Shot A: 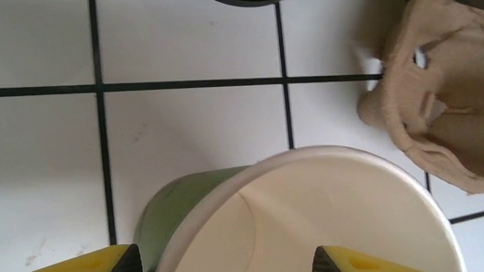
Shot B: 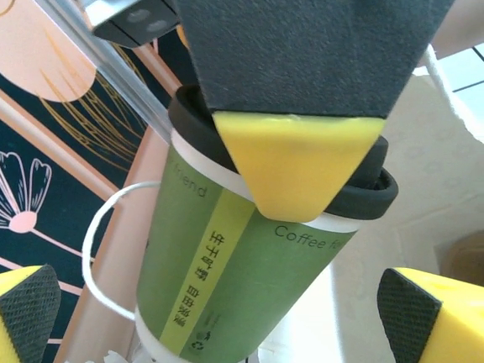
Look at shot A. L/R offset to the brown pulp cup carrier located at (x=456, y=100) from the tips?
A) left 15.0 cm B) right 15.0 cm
B
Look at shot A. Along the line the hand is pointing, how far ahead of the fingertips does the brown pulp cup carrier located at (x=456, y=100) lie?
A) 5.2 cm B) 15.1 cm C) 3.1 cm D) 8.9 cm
B
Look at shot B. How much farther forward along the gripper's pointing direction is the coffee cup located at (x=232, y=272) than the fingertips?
1.6 cm
